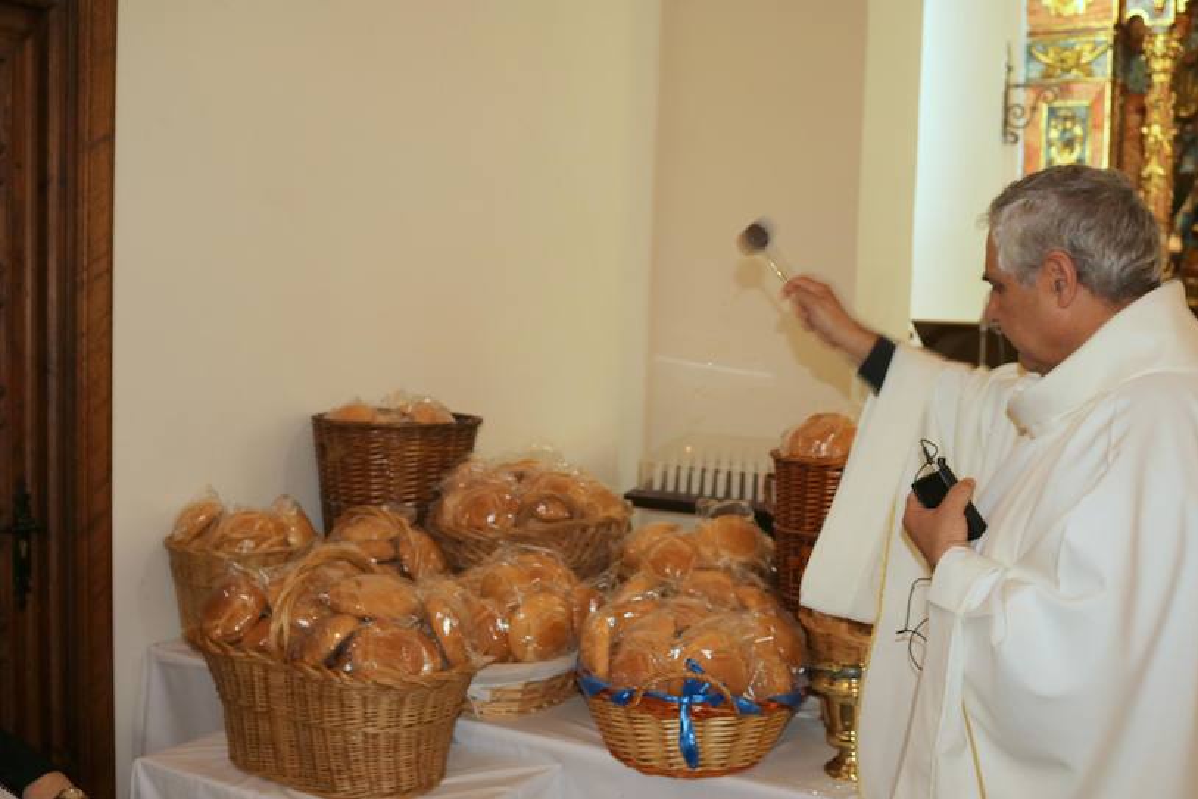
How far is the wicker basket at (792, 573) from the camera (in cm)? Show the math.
Edge pixels: (808, 533), (789, 608)
Physical size ≈ 18.9 cm
Size in pixels = √((808 − 789)² + (608 − 533)²) = 77 px
Focal length ≈ 1400 px
Distance = focal length × physical size / size in pixels = 1400 × 18.9 / 77 = 343.6 cm
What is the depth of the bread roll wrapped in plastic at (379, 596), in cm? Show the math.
Edge pixels: (327, 594), (420, 602)
Physical size ≈ 19.6 cm
Size in pixels = √((420 − 327)² + (602 − 594)²) = 93 px
Distance = focal length × physical size / size in pixels = 1400 × 19.6 / 93 = 295.1 cm
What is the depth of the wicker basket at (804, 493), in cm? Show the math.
Edge pixels: (806, 458), (806, 534)
Physical size ≈ 18.2 cm
Size in pixels = 534 − 458 = 76 px
Distance = focal length × physical size / size in pixels = 1400 × 18.2 / 76 = 335.3 cm
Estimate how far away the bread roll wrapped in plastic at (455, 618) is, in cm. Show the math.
Edge pixels: (447, 577), (462, 667)
Physical size ≈ 19.4 cm
Size in pixels = √((462 − 447)² + (667 − 577)²) = 91 px
Distance = focal length × physical size / size in pixels = 1400 × 19.4 / 91 = 298.5 cm
